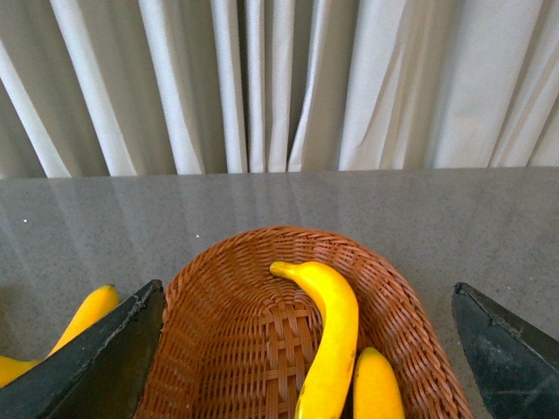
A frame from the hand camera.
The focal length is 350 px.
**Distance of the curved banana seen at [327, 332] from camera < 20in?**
Yes.

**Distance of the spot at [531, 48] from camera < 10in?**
No.

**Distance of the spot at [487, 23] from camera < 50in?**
Yes.

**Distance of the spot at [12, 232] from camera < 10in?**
No.

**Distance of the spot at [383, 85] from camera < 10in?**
No.

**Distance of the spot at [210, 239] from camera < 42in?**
Yes.

